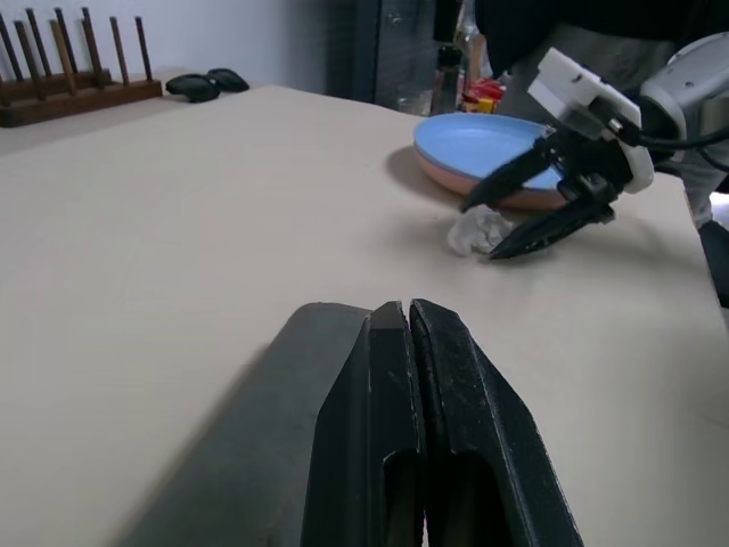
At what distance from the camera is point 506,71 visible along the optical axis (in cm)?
82.8

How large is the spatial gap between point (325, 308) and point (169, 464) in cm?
9.2

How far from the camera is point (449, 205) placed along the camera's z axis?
393 millimetres

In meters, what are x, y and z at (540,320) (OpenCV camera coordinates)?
(0.105, 0.027, 0.271)

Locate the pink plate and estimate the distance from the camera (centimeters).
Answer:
(457, 179), 38.9 centimeters

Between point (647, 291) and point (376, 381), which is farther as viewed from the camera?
point (647, 291)

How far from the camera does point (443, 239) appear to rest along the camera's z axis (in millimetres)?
342

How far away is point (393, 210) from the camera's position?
379mm

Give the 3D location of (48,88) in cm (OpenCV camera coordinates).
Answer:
(-41.0, -24.2, 57.4)

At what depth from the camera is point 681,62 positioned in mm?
307

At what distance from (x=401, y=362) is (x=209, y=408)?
15.4 centimetres

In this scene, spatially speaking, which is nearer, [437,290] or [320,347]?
[320,347]

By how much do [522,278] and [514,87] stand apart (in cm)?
66.1

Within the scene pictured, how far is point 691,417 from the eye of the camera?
21.7cm

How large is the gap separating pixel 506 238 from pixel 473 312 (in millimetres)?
76

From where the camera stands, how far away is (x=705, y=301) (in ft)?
1.003

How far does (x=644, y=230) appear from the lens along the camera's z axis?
39.1cm

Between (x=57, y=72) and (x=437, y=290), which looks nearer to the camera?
(x=437, y=290)
